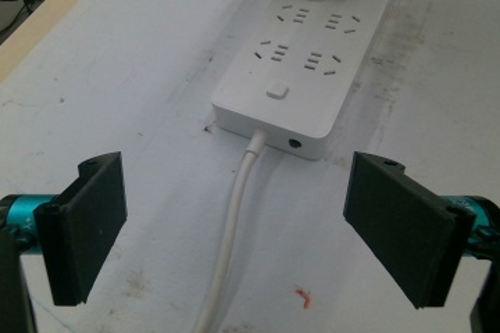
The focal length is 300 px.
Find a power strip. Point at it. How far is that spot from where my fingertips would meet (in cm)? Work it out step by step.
Where the fingertips would meet: at (234, 186), depth ≈ 11.4 cm
Power strip: at (282, 89), depth ≈ 20.6 cm
Ahead = object depth − fingertip depth = 20.6 − 11.4 = 9.2 cm
Right of the fingertips ≈ 4.1 cm
Down from the fingertips ≈ -6.0 cm
Straight-line distance = √(ahead² + right² + down²) = √(9.2² + 4.1² + (-6.0)²) = 11.7 cm
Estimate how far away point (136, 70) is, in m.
0.290
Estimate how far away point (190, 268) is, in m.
0.194
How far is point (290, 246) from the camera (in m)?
0.188
